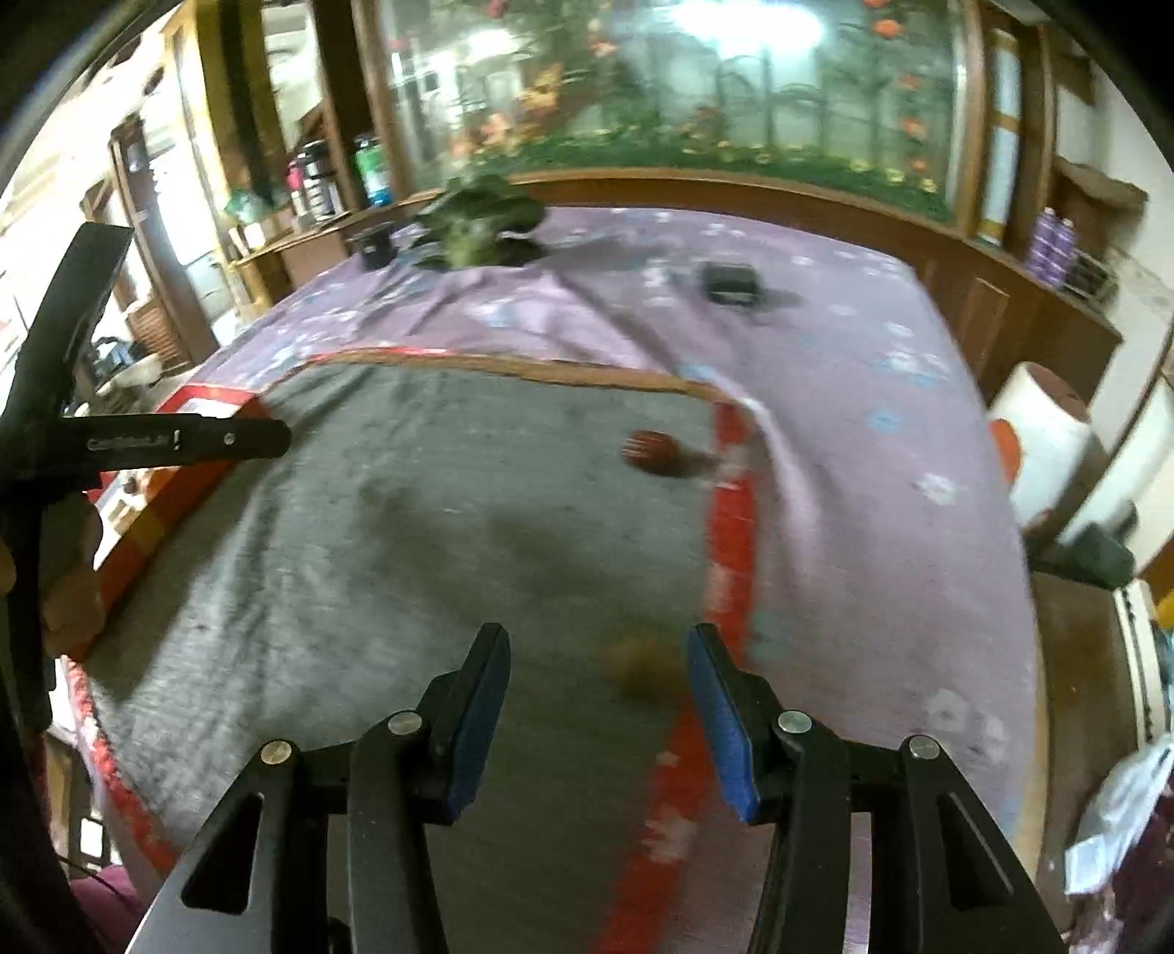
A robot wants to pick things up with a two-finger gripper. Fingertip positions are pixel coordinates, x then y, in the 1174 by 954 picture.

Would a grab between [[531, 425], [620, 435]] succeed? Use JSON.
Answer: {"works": false, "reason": "misses"}

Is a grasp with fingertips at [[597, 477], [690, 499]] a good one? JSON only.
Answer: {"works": false, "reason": "misses"}

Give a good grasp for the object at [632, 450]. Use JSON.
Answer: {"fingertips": [[605, 450], [705, 462]]}

